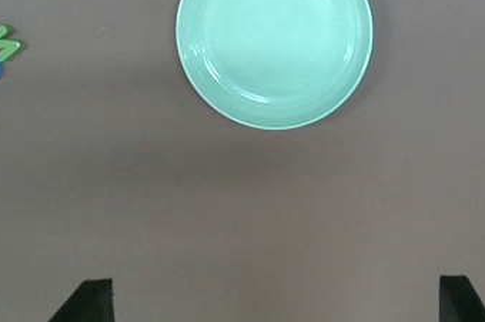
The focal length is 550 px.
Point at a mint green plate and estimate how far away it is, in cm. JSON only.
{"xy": [273, 16], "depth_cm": 57.5}
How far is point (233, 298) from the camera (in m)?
0.639
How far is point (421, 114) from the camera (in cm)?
59.3
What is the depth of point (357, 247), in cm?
62.3
